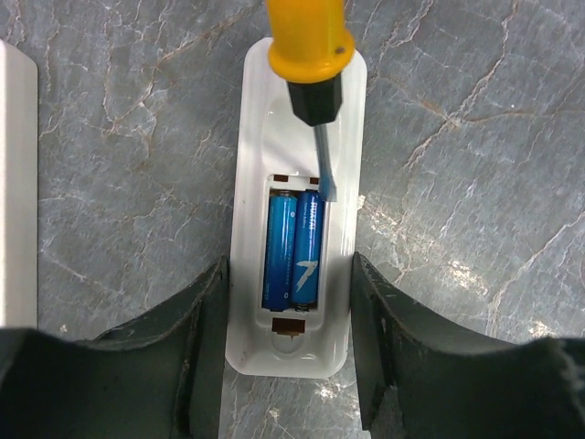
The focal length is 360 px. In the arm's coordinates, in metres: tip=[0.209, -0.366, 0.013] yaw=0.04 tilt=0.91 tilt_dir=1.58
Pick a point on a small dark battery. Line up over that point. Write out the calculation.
Small dark battery: pixel (283, 201)
Spot straight below the gripper: (292, 267)
Gap right in the image ≈ -0.004 m
Gap up in the image ≈ 0.026 m
Image right, in the arm's axes = (cos(yaw), sin(yaw)) = (cos(0.04), sin(0.04)) = (0.999, 0.040)
Image up, in the arm's axes = (-sin(yaw), cos(yaw)) = (-0.040, 0.999)
Move = gap right × image right + gap up × image up = -0.004 × (0.999, 0.040) + 0.026 × (-0.040, 0.999) = (-0.005, 0.026) m
New position = tip + move = (0.209, -0.366) + (-0.005, 0.026) = (0.204, -0.340) m
Distance to move = √((-0.005)² + 0.026²) = 0.026 m
Lined up to begin with (within 0.02 m)? 0.026 ≥ 0.02, so no
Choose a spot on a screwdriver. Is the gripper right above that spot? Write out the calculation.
Screwdriver: pixel (312, 49)
Spot straight below the gripper: (292, 267)
Gap right in the image ≈ 0.002 m
Gap up in the image ≈ 0.050 m
Image right, in the arm's axes = (cos(yaw), sin(yaw)) = (cos(0.04), sin(0.04)) = (0.999, 0.040)
Image up, in the arm's axes = (-sin(yaw), cos(yaw)) = (-0.040, 0.999)
Move = gap right × image right + gap up × image up = 0.002 × (0.999, 0.040) + 0.050 × (-0.040, 0.999) = (0.000, 0.050) m
New position = tip + move = (0.209, -0.366) + (0.000, 0.050) = (0.209, -0.316) m
Distance to move = √(0.000² + 0.050²) = 0.050 m
Lined up (within 0.02 m)? 0.050 ≥ 0.02, so no
